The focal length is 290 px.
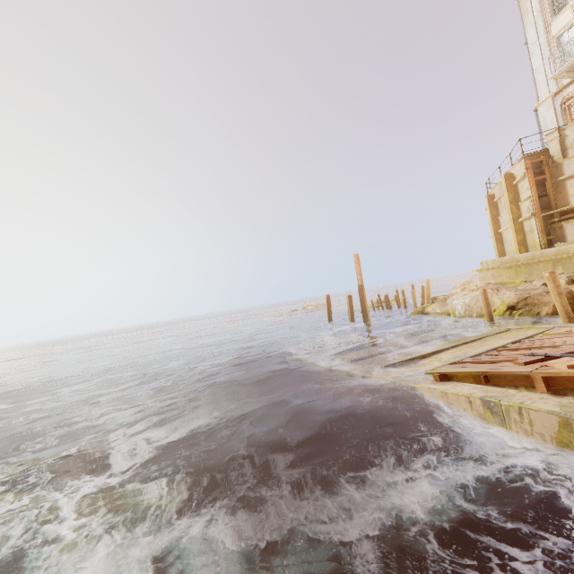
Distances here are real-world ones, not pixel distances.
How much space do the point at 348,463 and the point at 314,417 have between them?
2.58 m

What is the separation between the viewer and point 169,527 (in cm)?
401

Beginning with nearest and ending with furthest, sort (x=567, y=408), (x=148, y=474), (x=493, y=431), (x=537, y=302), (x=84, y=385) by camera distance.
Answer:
1. (x=567, y=408)
2. (x=493, y=431)
3. (x=148, y=474)
4. (x=537, y=302)
5. (x=84, y=385)

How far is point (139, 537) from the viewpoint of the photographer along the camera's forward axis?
3910 mm

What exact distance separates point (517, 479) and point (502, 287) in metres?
12.7

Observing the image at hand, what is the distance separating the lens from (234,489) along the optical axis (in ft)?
17.2

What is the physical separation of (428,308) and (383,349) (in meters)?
8.65

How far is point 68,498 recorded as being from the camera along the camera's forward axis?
5262 mm

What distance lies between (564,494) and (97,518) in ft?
21.3

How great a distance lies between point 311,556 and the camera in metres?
3.49

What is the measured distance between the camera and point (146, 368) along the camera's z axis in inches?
851

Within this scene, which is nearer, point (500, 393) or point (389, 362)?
point (500, 393)

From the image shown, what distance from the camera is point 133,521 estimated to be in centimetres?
413

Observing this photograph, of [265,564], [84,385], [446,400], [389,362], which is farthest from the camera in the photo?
[84,385]

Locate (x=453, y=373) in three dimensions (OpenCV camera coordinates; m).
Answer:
(3.41, 1.78, 5.89)

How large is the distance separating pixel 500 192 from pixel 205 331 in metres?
47.4

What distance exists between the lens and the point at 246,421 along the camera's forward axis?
28.3 feet

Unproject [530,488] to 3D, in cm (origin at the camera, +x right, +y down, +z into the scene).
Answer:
(337, 278, 397)

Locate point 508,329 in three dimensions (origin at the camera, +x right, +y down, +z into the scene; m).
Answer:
(7.91, 1.52, 10.27)

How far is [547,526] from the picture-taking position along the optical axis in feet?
11.4

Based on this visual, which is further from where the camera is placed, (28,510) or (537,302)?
(537,302)

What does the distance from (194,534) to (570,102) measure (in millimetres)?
27144
